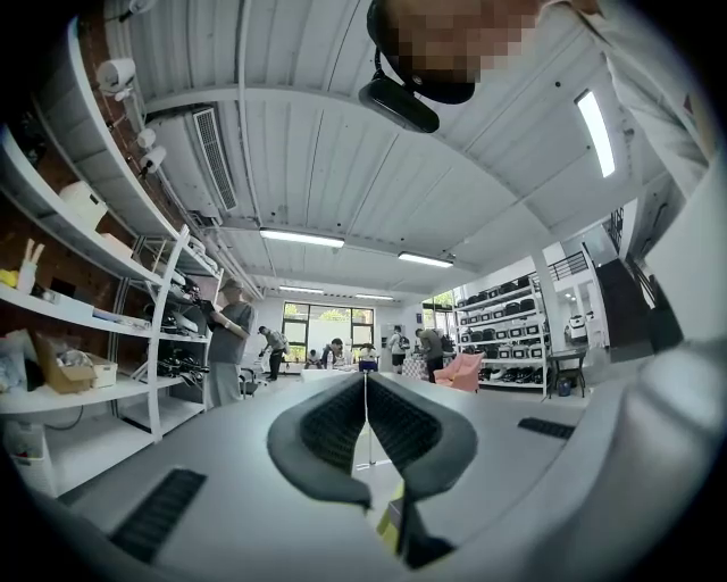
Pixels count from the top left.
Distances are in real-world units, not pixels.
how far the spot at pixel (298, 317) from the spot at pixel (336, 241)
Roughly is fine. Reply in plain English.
Measured in 3D, the distance from the spot at pixel (298, 317) to the spot at pixel (336, 241) is 11 ft.
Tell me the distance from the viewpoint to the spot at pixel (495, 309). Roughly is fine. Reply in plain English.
The distance from the camera to the spot at pixel (495, 309) is 10 ft.
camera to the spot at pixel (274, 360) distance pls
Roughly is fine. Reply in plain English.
The spot at pixel (274, 360) is at a depth of 13 ft.
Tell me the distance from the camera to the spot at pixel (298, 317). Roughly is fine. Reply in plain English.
The distance between the lens and the spot at pixel (298, 317) is 16 ft.
